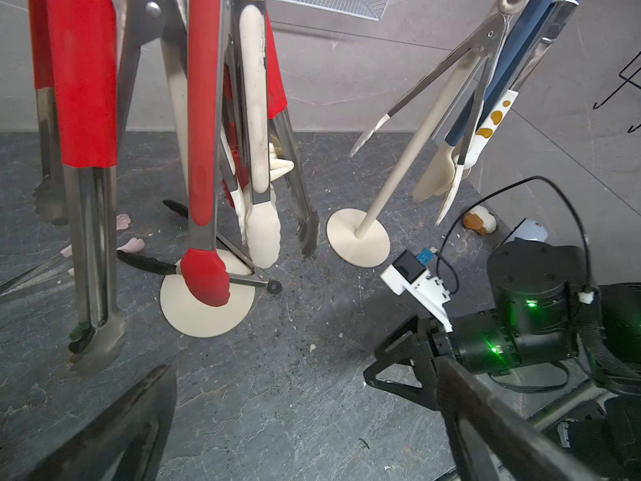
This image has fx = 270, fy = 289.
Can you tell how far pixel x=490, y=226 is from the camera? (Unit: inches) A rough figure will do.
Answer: 27 inches
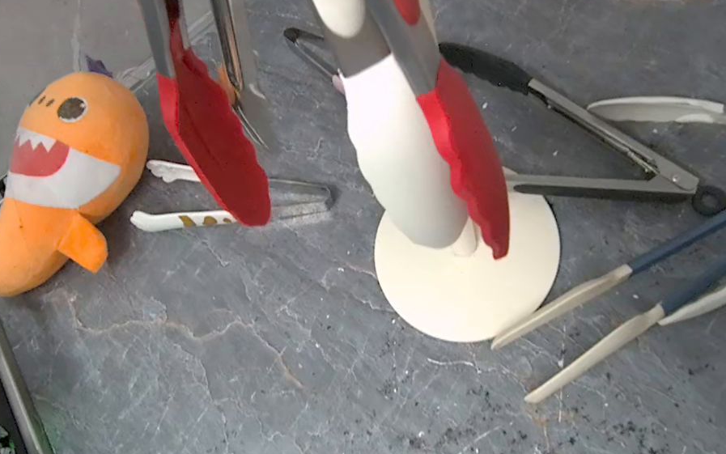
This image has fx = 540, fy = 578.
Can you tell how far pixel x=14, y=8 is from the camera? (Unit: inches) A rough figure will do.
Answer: 22 inches
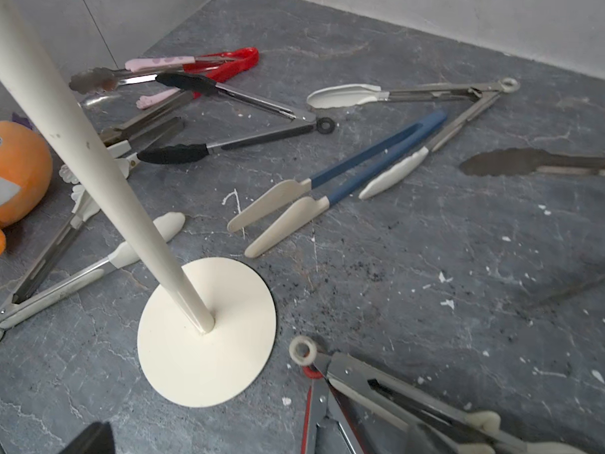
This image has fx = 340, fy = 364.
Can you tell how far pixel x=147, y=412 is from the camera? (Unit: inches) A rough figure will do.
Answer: 11 inches
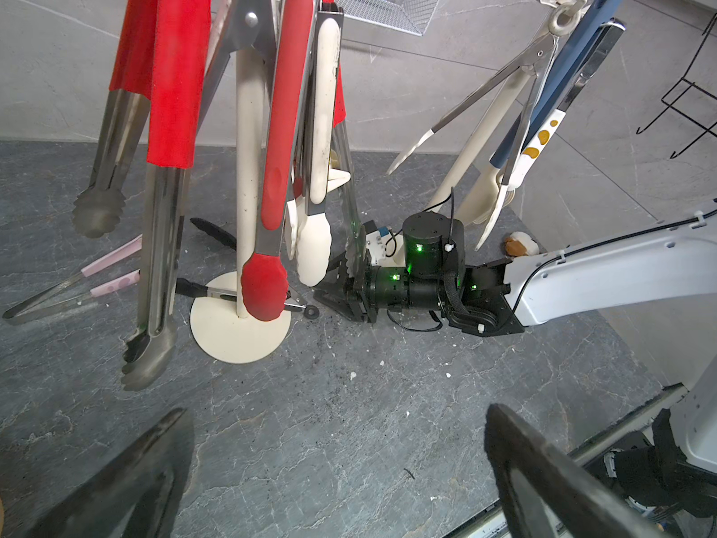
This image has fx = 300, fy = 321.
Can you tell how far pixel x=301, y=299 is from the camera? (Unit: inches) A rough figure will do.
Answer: 18 inches
